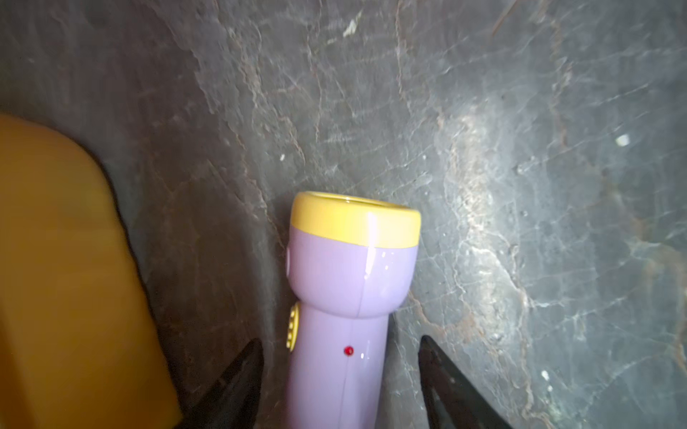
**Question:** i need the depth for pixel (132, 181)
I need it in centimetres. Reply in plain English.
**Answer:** Maybe 11.9 cm.

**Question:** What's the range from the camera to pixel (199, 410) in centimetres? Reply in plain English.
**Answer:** 6.3 cm from the camera.

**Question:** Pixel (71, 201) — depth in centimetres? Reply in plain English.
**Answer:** Depth: 9.3 cm.

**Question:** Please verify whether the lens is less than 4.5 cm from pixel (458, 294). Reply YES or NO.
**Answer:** NO

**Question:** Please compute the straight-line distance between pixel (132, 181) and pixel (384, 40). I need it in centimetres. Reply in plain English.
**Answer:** 13.6 cm or so.

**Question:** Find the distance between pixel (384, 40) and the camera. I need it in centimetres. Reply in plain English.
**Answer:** 10.8 cm.

